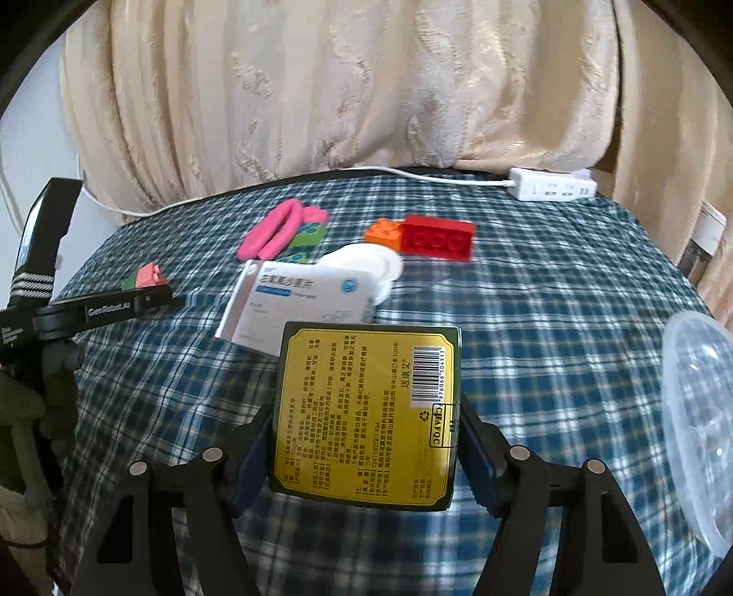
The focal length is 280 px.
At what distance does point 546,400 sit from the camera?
14.0cm

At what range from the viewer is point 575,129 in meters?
0.23

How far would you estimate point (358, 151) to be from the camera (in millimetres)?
416

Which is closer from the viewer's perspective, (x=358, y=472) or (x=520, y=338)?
(x=358, y=472)

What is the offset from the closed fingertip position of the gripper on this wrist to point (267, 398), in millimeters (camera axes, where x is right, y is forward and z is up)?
(-63, 31, -10)

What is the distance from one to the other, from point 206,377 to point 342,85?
44.9 centimetres

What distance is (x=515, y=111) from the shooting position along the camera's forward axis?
0.33 meters

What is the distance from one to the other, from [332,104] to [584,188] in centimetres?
43.9

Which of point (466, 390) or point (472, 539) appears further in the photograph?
point (466, 390)

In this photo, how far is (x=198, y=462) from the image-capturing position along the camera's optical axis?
0.216ft

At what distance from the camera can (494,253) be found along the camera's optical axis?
245mm

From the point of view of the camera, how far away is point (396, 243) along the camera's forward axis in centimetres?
24.6

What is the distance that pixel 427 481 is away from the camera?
0.08 meters

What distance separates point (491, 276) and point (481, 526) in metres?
0.19

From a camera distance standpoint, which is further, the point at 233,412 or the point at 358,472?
the point at 233,412

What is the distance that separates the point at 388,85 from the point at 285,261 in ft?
1.02

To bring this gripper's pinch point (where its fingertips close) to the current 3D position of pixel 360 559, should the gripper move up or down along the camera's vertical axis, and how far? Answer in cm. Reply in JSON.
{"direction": "down", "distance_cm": 7.1}

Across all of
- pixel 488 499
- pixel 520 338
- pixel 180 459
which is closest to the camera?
pixel 488 499

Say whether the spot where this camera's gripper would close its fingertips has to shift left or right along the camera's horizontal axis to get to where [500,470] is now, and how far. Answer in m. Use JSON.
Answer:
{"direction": "right", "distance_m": 0.036}

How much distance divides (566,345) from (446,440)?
0.472ft

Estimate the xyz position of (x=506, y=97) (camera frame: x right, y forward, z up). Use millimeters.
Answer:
(223, 307, 363)

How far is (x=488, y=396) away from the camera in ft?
0.49

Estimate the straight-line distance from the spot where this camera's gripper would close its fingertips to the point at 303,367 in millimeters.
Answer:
46

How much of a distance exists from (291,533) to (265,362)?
0.11m

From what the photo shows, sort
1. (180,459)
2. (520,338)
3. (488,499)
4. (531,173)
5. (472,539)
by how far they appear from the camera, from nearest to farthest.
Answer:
(488,499) < (472,539) < (180,459) < (520,338) < (531,173)

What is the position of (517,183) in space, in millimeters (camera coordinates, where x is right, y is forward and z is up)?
(212, 326, 198)

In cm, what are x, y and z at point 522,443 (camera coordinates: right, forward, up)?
(8.3, 12.5, -6.5)
